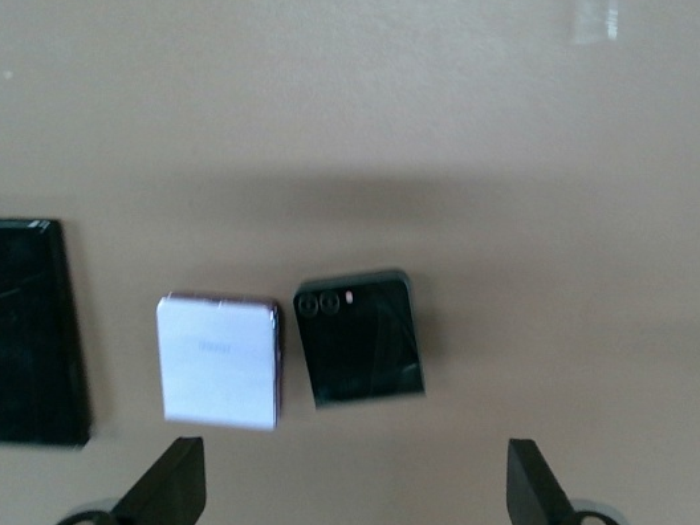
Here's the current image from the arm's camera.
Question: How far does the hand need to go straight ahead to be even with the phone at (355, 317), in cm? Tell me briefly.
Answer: Around 15.3 cm forward.

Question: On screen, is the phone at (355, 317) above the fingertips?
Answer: Yes.

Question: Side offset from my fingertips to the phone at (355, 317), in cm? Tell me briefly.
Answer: About 1.0 cm to the left, I think.

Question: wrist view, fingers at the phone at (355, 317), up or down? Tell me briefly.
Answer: Up, in its own frame.

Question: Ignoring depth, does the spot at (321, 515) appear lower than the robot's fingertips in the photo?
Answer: Yes.

